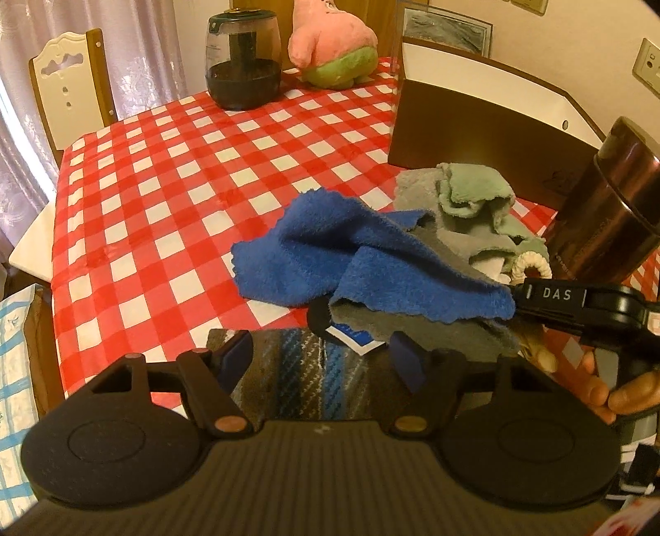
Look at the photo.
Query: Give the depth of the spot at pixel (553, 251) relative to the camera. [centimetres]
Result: Around 25.9 centimetres.
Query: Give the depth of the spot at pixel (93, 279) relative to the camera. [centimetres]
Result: Around 25.1 centimetres.
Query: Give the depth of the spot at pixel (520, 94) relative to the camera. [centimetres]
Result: Around 42.3 centimetres.
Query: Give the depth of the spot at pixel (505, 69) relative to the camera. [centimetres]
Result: Around 39.8 centimetres.
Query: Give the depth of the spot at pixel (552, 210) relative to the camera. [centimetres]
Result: Around 34.8 centimetres.
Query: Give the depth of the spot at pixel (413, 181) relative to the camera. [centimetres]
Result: Around 28.7 centimetres.
